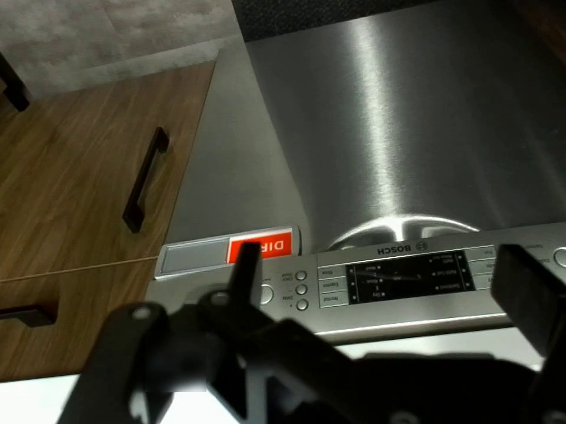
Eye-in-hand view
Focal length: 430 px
How far do you reckon the spot at pixel (528, 99) is from the spot at pixel (9, 376) in centimeters? Just the number. 74.4
Check if the spot at pixel (123, 146) is closer to camera than the spot at pixel (466, 216). True or false? false
depth check: the spot at pixel (105, 231) vs the spot at pixel (490, 143), which is farther spot at pixel (105, 231)
What's the additional depth of the spot at pixel (82, 258) compared with the spot at pixel (9, 376) in centimeters? Just the number. 11.2
Less than 79 centimetres between the lens and the spot at pixel (528, 99)? True or false? true
